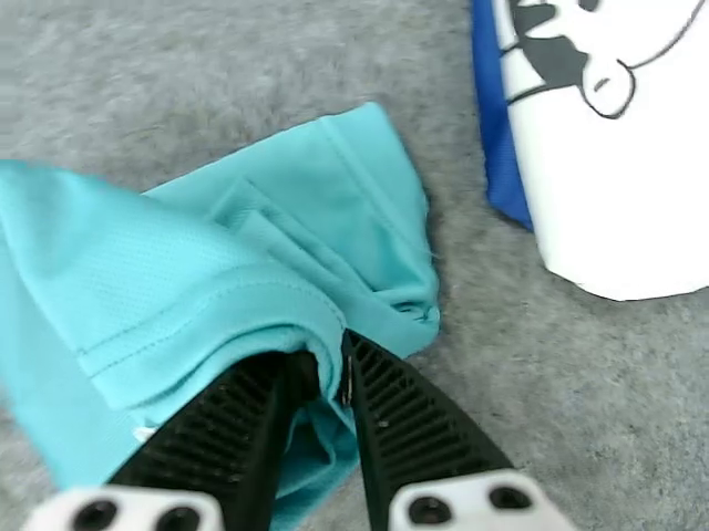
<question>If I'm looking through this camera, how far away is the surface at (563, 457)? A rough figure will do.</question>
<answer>23cm.</answer>
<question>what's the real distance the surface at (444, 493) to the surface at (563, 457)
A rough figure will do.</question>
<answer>19cm.</answer>
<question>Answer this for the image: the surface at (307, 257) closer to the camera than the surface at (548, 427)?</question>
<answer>Yes.</answer>
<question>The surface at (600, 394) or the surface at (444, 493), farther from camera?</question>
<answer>The surface at (600, 394).</answer>
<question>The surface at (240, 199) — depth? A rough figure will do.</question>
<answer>20cm.</answer>
